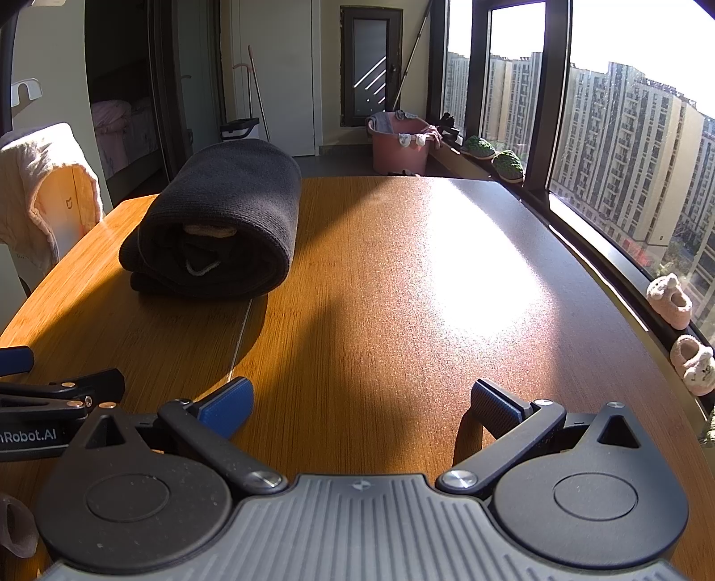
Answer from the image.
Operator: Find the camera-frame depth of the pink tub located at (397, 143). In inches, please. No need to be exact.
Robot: 70 in
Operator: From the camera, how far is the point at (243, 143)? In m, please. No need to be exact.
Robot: 0.24 m
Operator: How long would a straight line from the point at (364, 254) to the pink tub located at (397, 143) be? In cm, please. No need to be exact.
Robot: 176 cm
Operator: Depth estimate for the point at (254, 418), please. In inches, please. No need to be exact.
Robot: 6 in
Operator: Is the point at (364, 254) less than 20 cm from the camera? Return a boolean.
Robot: false
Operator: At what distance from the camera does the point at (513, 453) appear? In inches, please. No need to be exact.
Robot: 3 in
